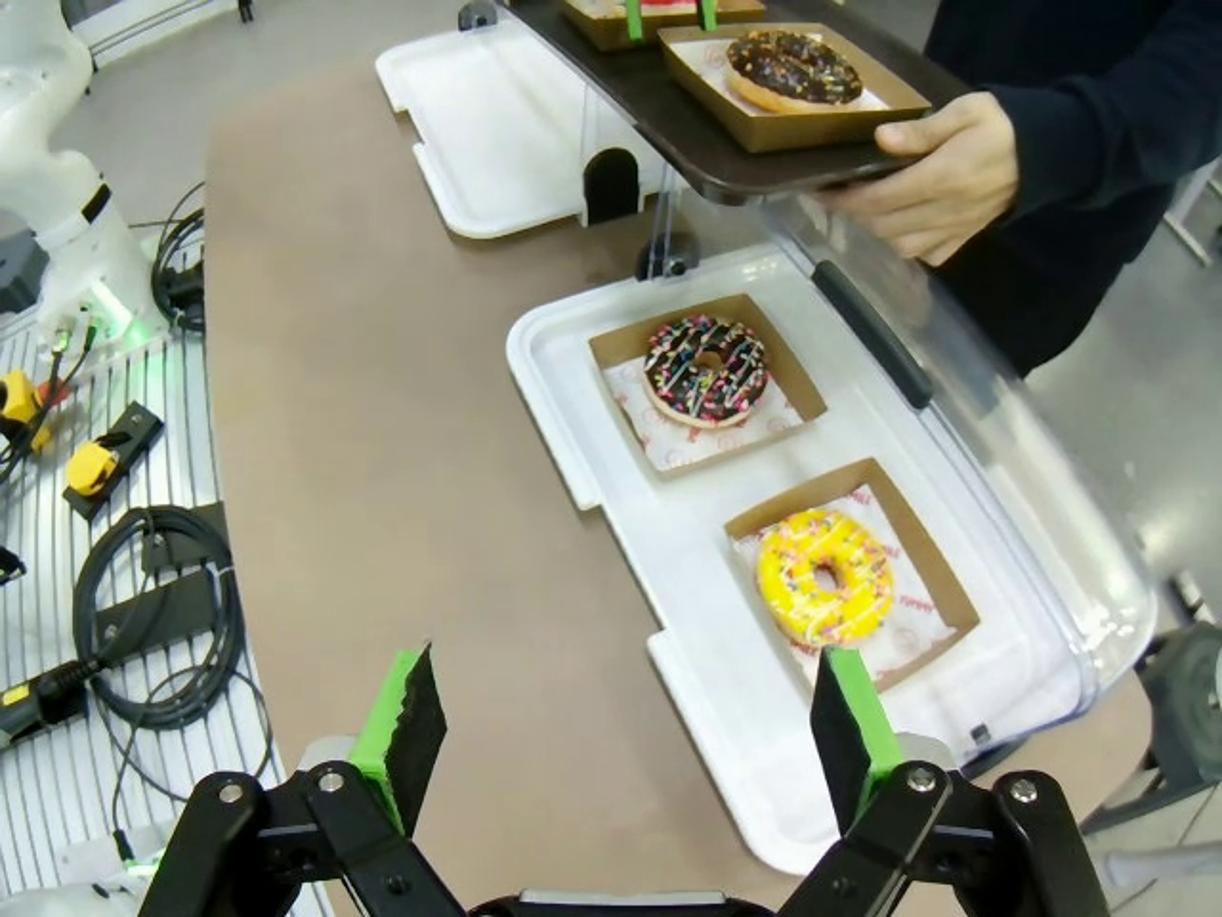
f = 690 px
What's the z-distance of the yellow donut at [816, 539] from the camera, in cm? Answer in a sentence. Measured from the camera, the yellow donut at [816, 539] is 43.5 cm away.
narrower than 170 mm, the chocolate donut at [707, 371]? yes
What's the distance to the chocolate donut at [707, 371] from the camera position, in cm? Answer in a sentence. The camera sees the chocolate donut at [707, 371] at a depth of 50.4 cm.
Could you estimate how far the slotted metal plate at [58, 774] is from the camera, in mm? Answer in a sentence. The slotted metal plate at [58, 774] appears at a camera distance of 486 mm.
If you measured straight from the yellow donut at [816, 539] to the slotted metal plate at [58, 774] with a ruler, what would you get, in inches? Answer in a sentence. The real-world distance between the yellow donut at [816, 539] and the slotted metal plate at [58, 774] is approximately 29.1 in.
